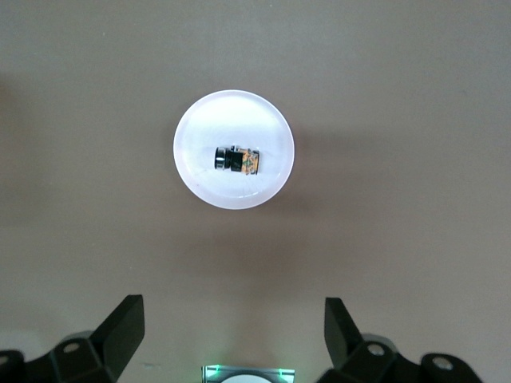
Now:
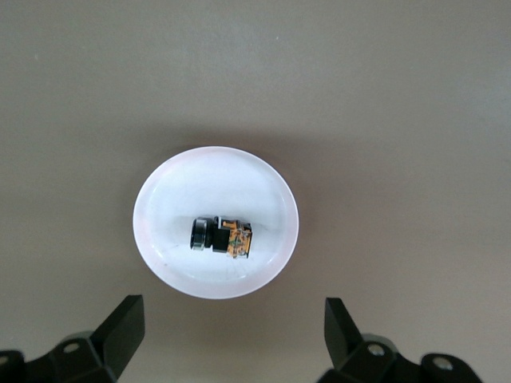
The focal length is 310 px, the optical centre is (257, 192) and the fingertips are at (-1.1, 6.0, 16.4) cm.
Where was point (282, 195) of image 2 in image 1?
[281, 128]
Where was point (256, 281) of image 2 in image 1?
[265, 196]
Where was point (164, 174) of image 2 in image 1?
[193, 114]
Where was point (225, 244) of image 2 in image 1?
[240, 164]
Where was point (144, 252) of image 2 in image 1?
[182, 175]
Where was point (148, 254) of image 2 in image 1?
[186, 176]
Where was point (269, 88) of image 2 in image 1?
[267, 45]
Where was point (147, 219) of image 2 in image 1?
[183, 149]
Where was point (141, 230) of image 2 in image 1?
[180, 159]
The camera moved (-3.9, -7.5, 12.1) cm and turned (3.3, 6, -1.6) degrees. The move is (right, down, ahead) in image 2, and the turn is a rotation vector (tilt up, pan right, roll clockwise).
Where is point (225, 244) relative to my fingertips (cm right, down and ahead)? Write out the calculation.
Match in image 1: (240, 164)
Lens distortion: small
Corrected for the turn = (240, 164) rotated by (-3.3, -6, 1.6) degrees = (208, 181)
Disparity in y = 181 - 244 = -63 px
Pixels from centre = 181 - 192 = -11 px
Depth = (focal length · move down - pixels from centre · move ahead) / disparity = (310 · (-7.5) - (-11) · 12.1) / (-63) = (-2325 - (-133.1)) / (-63) = -2191.9 / (-63) = 34.8 cm
Right of the camera = (x - centre x) · depth / focal length = (225 - 257) · 34.8 / 310 = -3.6 cm
Down from the camera = (y - centre y) · depth / focal length = (244 - 192) · 34.8 / 310 = 5.8 cm
From the fingertips = (right, down, depth) - fingertips = (-3.6, 5.8, 34.8) - (-1.1, 6.0, 16.4) = (-2.5, -0.2, 18.4) cm
Between the fingers? no
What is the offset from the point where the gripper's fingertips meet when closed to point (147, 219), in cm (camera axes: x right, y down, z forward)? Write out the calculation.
Match in image 1: (183, 149)
Lens distortion: small
Corrected for the turn = (183, 149) rotated by (-3.3, -6, 1.6) degrees = (149, 163)
Disparity in y = 163 - 219 = -56 px
Pixels from centre = 163 - 192 = -29 px
Depth = (focal length · move down - pixels from centre · move ahead) / disparity = (310 · (-7.5) - (-29) · 12.1) / (-56) = (-2325 - (-350.9)) / (-56) = -1974.1 / (-56) = 35.3 cm
Right of the camera = (x - centre x) · depth / focal length = (147 - 257) · 35.3 / 310 = -12.5 cm
Down from the camera = (y - centre y) · depth / focal length = (219 - 192) · 35.3 / 310 = 3.1 cm
From the fingertips = (right, down, depth) - fingertips = (-12.5, 3.1, 35.3) - (-1.1, 6.0, 16.4) = (-11.4, -2.9, 18.9) cm
Between the fingers? no
